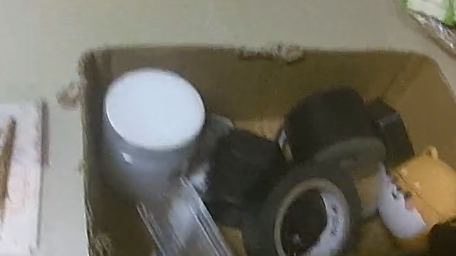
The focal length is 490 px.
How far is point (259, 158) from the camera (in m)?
0.268
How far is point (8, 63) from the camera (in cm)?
34.4
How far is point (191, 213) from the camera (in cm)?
27.0
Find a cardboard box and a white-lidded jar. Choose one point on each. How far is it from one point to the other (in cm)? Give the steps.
Cardboard box: pixel (248, 86), depth ≈ 29.7 cm
White-lidded jar: pixel (153, 121), depth ≈ 24.6 cm
Gap across the image ≈ 6.3 cm
Depth gap = 29.7 - 24.6 = 5.1 cm
Straight-line distance = √(gap across the image² + depth gap²) = √(6.3² + 5.1²) = 8.1 cm
